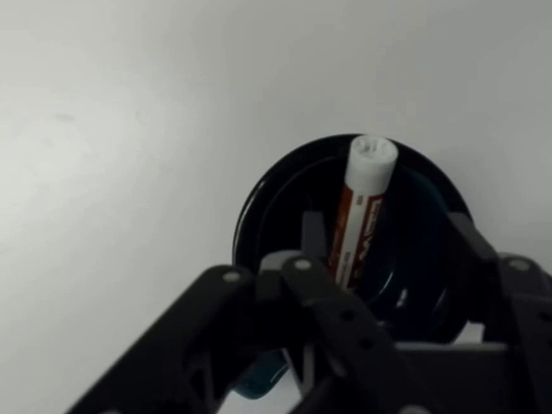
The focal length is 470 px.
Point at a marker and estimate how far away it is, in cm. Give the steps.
Pixel: (357, 220)
Edges: (339, 208), (377, 215)
Size in the image = sqrt((377 - 339)^2 + (215 - 208)^2) = 39 px
Actual size: about 1.6 cm
Distance from the camera = focal length * actual size / size in the image = 470 * 1.6 / 39 = 19.3 cm
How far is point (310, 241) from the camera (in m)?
0.142
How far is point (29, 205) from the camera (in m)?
0.269
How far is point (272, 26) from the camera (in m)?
0.286
